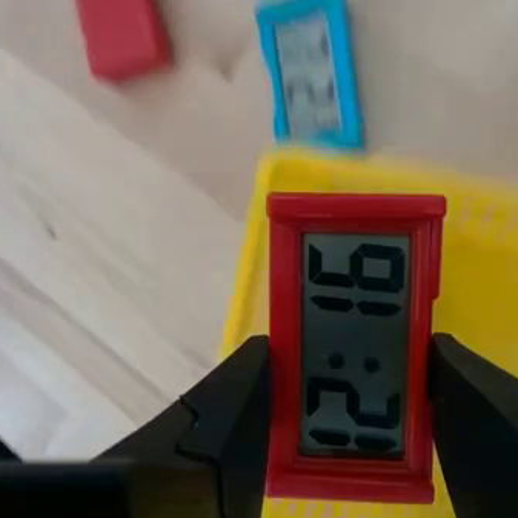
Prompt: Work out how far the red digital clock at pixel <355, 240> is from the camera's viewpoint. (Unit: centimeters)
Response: 9.7

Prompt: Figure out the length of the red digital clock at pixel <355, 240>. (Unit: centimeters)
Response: 5.9

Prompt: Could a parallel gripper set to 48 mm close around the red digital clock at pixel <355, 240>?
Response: yes

